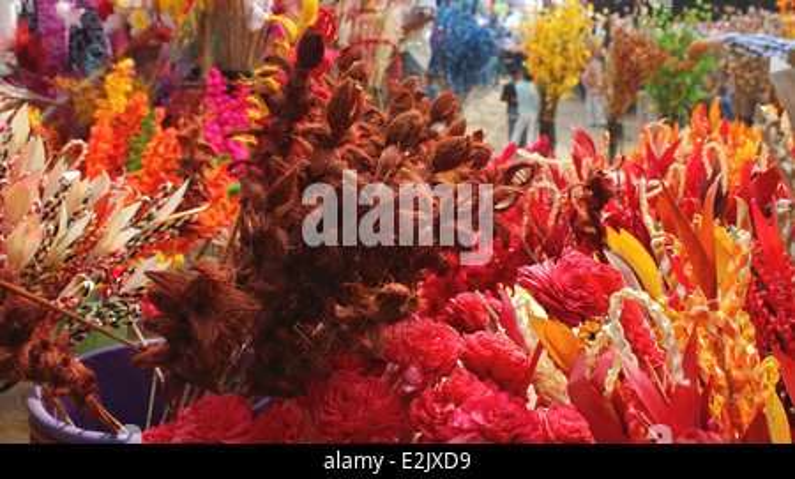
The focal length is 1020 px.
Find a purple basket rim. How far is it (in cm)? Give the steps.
Position in the image: (90, 435)
Edge pixels: (29, 419), (272, 398)
Apparent span = √((272 − 29)² + (419 − 398)²) = 244 px
Physical span ≈ 22.4 cm
Depth = focal length × physical span / apparent span = 1020 × 22.4 / 244 = 93.6 cm
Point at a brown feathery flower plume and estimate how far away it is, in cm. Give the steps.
Position in the image: (336, 267)
Edge pixels: (205, 384), (417, 83)
Apparent span = √((417 − 205)² + (384 − 83)²) = 368 px
Physical span ≈ 30.0 cm
Depth = focal length × physical span / apparent span = 1020 × 30.0 / 368 = 83.2 cm
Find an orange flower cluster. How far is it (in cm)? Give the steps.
Position in the image: (158, 156)
Edge pixels: (99, 98), (227, 227)
Apparent span = √((227 − 99)² + (227 − 98)²) = 182 px
Physical span ≈ 28.3 cm
Depth = focal length × physical span / apparent span = 1020 × 28.3 / 182 = 158.6 cm
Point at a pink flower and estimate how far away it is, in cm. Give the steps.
Position in the image: (470, 412)
Edge pixels: (410, 405), (536, 423)
Apparent span = √((536 − 410)² + (423 − 405)²) = 127 px
Physical span ≈ 10.1 cm
Depth = focal length × physical span / apparent span = 1020 × 10.1 / 127 = 81.1 cm
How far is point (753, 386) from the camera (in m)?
0.74
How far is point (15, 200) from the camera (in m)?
0.95
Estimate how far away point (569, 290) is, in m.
0.88
